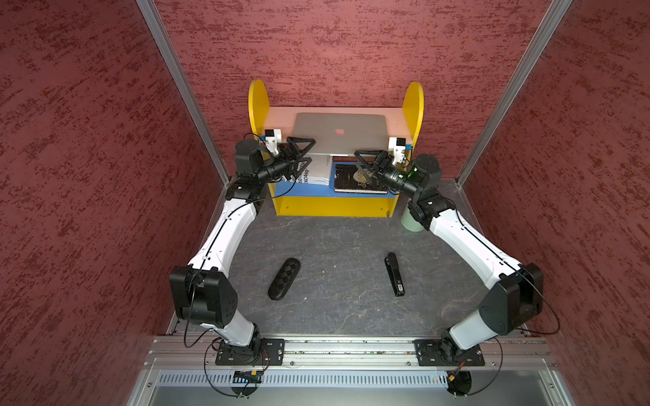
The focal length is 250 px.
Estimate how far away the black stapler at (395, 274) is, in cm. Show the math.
Real span ≈ 14.9 cm
Endpoints: (389, 253), (401, 295)
Span in pixels = √((401 − 389)² + (295 − 253)²) = 44 px
Depth = focal length × real span ÷ span in pixels = 250 × 14.9 ÷ 44 = 84.7 cm
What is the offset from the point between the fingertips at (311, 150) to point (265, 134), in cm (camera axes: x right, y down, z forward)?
-12.9, -4.1, -2.9
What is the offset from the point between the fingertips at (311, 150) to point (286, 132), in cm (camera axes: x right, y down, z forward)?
-8.9, -7.7, 8.1
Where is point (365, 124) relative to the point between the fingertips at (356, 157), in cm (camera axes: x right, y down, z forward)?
4.0, -13.0, 11.1
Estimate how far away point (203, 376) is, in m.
0.713
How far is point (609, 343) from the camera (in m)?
0.597
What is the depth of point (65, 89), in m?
0.515
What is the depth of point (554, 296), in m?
0.746
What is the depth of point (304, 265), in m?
0.941
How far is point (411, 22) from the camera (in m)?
0.748
